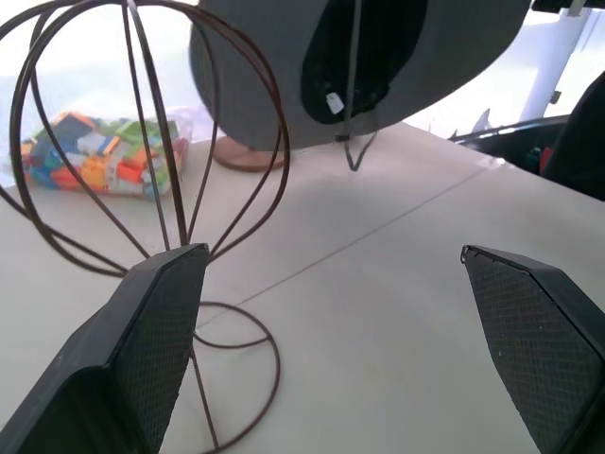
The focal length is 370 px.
Which is nearer in depth, pixel (65, 126) or pixel (253, 336)?
The nearer one is pixel (253, 336).
distance from camera to pixel (175, 281)?
Maybe 0.079m.
Now find how far pixel (164, 265) is from pixel (65, 126).
roughly 0.546m
